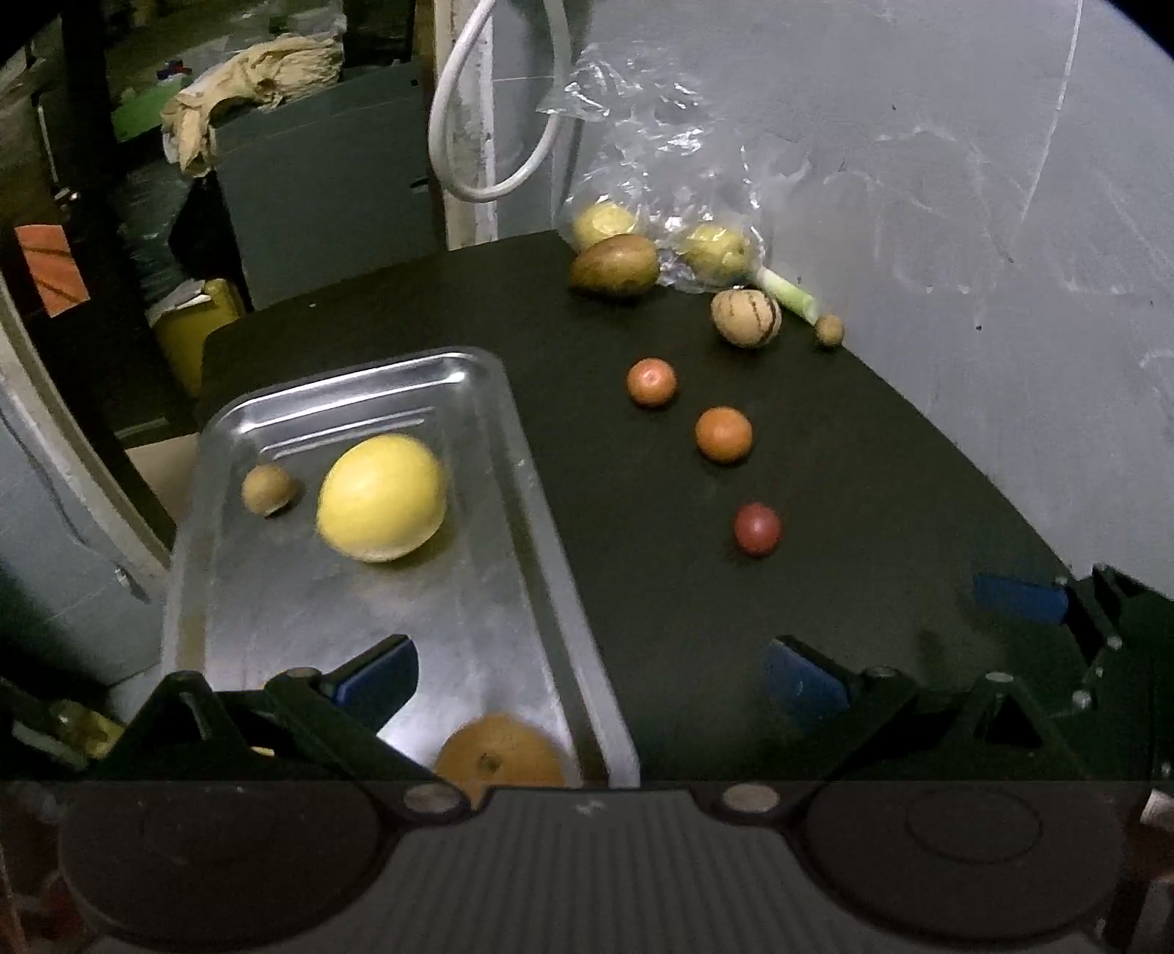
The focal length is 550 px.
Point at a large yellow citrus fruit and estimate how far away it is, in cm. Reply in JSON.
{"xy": [381, 497], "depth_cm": 22.5}
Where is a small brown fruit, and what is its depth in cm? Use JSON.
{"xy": [268, 490], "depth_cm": 25.7}
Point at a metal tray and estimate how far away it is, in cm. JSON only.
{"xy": [542, 514], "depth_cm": 26.2}
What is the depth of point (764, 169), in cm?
39.0
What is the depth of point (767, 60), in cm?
32.1
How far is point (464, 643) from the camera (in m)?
0.235
